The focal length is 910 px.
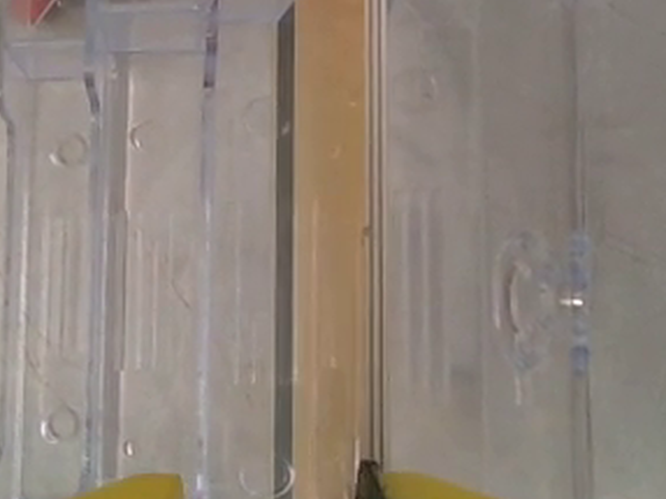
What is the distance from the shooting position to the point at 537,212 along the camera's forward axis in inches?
8.00

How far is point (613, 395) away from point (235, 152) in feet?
0.319

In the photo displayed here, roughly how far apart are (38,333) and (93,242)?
0.079 ft

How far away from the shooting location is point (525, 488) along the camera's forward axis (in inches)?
7.94

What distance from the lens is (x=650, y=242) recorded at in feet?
0.666

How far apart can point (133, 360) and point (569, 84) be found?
0.376ft

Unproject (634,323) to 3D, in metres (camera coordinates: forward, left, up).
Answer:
(0.202, -0.064, -0.016)

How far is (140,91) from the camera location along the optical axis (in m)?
0.205

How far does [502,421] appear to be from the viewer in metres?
0.202

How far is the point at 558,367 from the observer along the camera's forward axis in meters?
0.202

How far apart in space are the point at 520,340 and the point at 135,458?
0.289 ft

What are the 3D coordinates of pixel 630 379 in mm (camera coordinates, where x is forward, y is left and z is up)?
(202, -63, -27)

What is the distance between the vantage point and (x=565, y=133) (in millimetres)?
204

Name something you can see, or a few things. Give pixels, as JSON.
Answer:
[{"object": "clear tray", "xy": [481, 249]}, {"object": "orange card", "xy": [330, 249]}]

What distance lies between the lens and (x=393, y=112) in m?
0.204
